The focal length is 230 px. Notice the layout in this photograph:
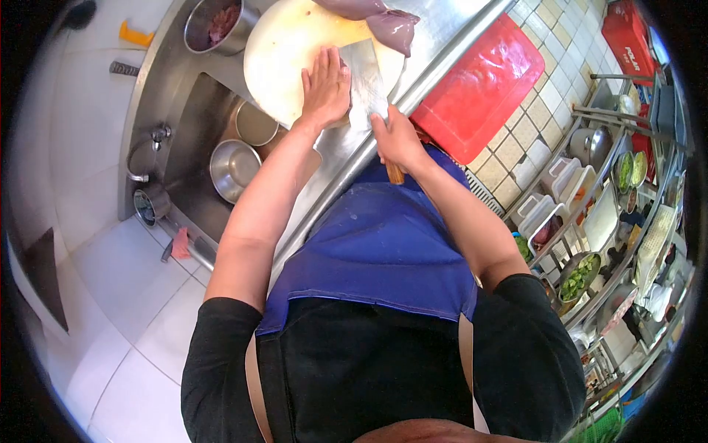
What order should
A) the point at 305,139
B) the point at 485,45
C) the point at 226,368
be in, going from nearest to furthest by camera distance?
1. the point at 226,368
2. the point at 305,139
3. the point at 485,45

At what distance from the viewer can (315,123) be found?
14.76 inches

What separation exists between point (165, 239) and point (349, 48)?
36.45 inches

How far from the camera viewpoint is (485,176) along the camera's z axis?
1.313 meters

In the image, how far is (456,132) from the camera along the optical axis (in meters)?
0.747

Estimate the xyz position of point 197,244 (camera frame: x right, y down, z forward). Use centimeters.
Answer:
(-61.9, 13.9, 73.5)

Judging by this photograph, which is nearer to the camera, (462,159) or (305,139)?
(305,139)

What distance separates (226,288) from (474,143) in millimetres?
874

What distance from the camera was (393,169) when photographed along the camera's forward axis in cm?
42.5

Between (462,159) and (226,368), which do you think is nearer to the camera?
(226,368)

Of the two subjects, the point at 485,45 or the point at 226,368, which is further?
the point at 485,45

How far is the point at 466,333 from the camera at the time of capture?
0.146m

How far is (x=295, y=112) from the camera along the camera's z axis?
453 mm

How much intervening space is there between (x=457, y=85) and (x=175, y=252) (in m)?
1.216

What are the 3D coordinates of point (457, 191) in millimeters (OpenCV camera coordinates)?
(164, -29, 340)

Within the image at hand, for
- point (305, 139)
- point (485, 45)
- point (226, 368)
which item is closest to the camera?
point (226, 368)

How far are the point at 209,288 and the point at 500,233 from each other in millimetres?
427

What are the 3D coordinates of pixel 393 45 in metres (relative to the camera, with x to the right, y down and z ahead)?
(0.079, -0.335, 0.371)

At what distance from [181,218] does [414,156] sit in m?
0.895

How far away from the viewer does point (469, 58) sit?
2.020 ft

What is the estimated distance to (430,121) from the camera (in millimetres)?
735

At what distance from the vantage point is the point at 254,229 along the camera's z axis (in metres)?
0.305

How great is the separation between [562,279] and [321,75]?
1450mm
